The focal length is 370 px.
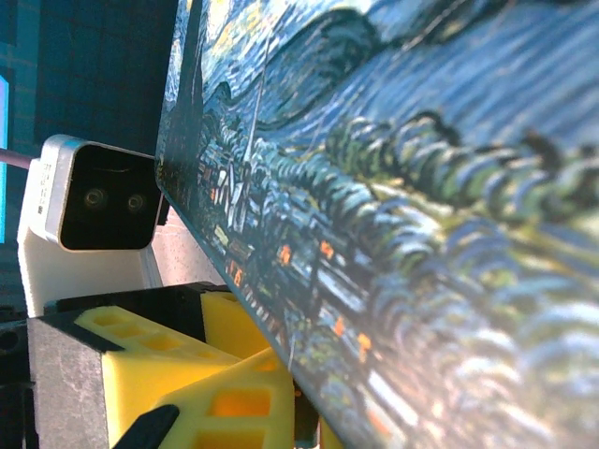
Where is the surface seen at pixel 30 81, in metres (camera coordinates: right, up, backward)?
(-0.389, 0.211, -0.522)

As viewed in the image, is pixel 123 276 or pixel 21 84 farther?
pixel 21 84

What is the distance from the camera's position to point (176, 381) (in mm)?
94

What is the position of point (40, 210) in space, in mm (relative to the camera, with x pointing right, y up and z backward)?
(-100, 7, -139)

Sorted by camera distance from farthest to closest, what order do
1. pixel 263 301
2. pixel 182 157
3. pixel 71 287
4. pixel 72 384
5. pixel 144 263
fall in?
1. pixel 144 263
2. pixel 71 287
3. pixel 182 157
4. pixel 72 384
5. pixel 263 301

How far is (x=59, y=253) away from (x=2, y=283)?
60.9 cm

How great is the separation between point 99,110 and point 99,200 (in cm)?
52.3

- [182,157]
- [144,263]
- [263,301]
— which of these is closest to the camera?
[263,301]

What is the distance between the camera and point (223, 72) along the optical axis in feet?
0.32

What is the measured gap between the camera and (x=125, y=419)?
9.1cm

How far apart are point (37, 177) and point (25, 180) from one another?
53.5 cm

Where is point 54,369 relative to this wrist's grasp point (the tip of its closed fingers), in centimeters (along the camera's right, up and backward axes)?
(-7.1, -0.5, -1.0)

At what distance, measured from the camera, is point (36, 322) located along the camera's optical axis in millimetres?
108

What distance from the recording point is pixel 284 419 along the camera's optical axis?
0.06 m

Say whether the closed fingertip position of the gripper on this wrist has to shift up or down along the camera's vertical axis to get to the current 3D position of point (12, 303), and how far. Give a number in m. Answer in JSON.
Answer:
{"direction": "down", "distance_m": 0.094}

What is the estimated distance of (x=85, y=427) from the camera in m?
0.10

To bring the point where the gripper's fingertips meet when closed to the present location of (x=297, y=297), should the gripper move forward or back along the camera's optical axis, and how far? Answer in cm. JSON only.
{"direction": "back", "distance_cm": 2.5}

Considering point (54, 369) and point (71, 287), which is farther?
point (71, 287)

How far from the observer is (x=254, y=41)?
84 millimetres

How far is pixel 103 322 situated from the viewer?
0.12m

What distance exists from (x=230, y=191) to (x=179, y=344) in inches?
1.96

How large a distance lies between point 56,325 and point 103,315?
14mm

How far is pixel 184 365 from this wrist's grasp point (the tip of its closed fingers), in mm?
32

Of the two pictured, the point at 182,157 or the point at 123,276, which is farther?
the point at 123,276

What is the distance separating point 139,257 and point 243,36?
0.387 feet

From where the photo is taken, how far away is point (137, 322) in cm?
11.5

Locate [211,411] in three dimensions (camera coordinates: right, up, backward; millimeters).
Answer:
(-16, -33, -65)
